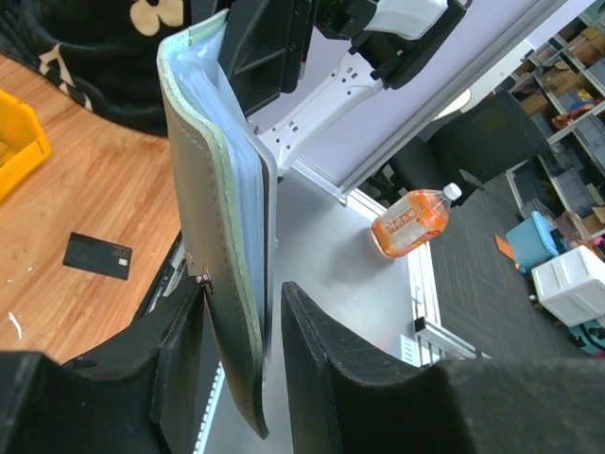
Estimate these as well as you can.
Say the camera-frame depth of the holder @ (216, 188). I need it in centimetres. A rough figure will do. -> 9
